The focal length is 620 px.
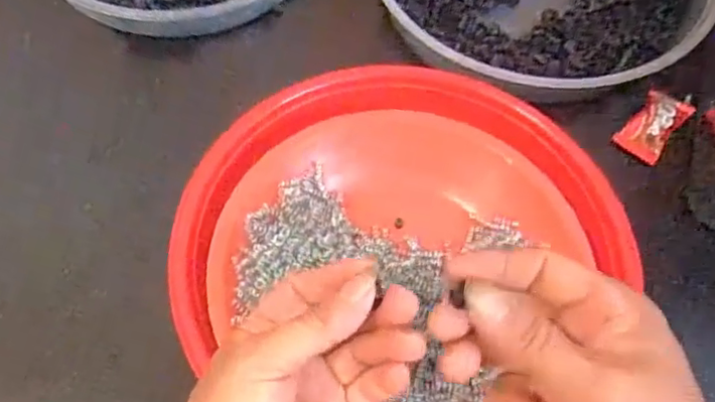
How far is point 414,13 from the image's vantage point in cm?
43.3

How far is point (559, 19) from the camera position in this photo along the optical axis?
1.453ft

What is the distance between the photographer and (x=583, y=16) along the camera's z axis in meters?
0.445

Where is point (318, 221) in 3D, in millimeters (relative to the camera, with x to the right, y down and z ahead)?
(-22, 12, 349)

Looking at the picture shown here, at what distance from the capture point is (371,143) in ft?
1.223

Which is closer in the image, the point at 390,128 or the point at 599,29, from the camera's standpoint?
the point at 390,128

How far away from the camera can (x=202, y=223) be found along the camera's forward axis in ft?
1.103

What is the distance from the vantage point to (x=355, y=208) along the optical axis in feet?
1.190

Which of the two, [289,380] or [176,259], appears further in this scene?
[176,259]

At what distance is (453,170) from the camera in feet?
1.217

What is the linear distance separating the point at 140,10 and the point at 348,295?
283 mm

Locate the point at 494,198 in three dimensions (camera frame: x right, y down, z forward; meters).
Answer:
(0.078, -0.001, 0.364)

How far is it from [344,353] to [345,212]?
0.363 feet

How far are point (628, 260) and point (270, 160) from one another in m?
0.201

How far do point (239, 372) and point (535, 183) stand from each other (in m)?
0.211

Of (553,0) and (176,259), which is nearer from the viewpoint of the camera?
(176,259)

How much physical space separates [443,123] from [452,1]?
115 millimetres

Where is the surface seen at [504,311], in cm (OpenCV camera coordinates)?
(5.4, 4.2, 23.6)

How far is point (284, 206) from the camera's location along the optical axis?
343 mm

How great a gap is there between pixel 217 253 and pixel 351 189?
0.089m

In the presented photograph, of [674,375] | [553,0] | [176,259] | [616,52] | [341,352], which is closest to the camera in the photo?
[674,375]

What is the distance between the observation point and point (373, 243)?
0.349 meters

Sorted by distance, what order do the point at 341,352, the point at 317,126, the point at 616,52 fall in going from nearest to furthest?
the point at 341,352, the point at 317,126, the point at 616,52
